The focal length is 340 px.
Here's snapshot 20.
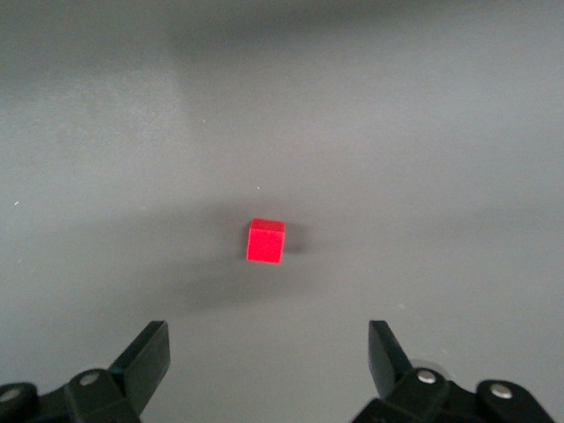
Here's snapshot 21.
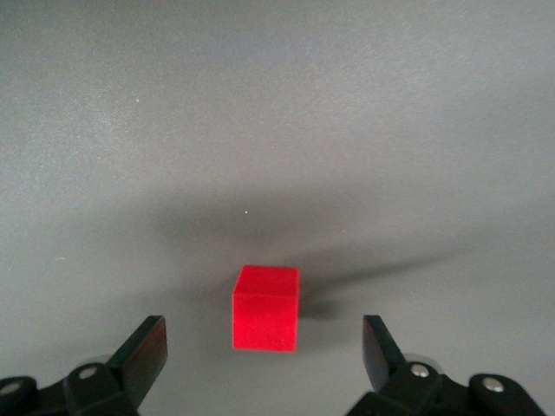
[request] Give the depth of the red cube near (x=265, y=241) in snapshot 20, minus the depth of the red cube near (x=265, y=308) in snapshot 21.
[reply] 16.9 cm
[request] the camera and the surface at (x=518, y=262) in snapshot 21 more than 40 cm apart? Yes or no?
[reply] no
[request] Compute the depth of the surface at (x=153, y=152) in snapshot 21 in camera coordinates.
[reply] 19.1 cm
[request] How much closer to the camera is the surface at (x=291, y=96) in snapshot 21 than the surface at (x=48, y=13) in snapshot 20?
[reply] 13.7 cm
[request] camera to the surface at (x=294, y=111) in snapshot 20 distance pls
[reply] 34.2 cm
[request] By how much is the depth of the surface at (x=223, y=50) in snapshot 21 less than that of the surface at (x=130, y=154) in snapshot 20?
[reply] 17.4 cm
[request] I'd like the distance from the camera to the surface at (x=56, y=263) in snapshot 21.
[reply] 21.1 cm
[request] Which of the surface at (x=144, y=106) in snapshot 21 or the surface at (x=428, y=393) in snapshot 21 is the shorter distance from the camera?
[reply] the surface at (x=428, y=393) in snapshot 21
